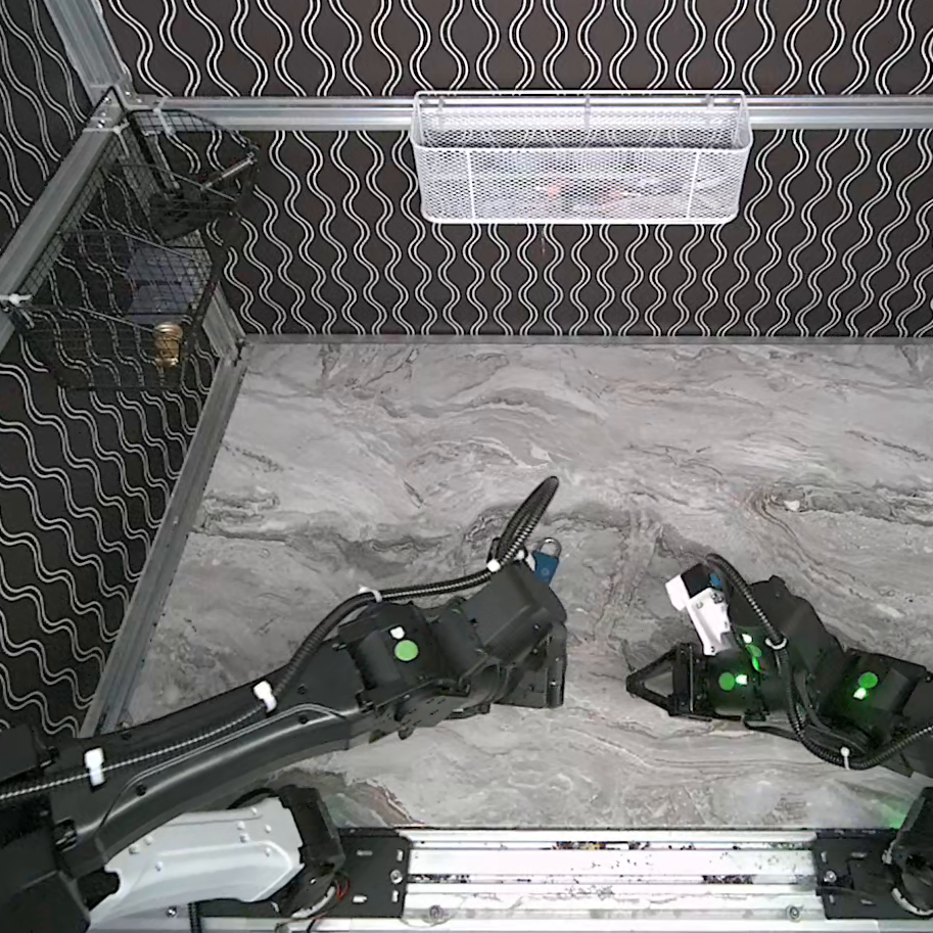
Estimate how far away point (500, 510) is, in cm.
102.6
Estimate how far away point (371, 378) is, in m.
1.18
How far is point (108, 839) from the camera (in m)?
0.42
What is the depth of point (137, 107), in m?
0.92
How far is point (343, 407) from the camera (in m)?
1.14
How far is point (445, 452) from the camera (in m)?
1.09
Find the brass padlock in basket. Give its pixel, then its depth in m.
(168, 334), 0.823 m
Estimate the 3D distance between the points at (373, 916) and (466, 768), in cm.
15.7
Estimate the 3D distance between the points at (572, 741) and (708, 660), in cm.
22.1
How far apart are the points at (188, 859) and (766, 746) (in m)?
0.58
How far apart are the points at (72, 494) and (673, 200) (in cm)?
77.0
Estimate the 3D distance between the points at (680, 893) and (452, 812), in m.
0.24
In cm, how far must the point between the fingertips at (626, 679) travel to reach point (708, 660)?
10.7
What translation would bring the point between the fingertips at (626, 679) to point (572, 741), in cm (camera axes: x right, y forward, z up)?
-5.5, 5.9, -8.9
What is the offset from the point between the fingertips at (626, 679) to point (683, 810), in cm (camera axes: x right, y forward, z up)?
6.0, 1.2, -14.2
